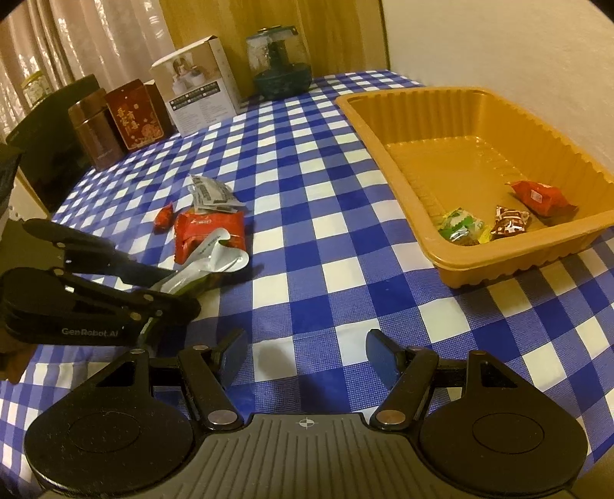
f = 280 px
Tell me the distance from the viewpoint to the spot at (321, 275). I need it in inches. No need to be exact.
8 in
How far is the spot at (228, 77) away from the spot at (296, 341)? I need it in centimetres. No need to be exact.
59 cm
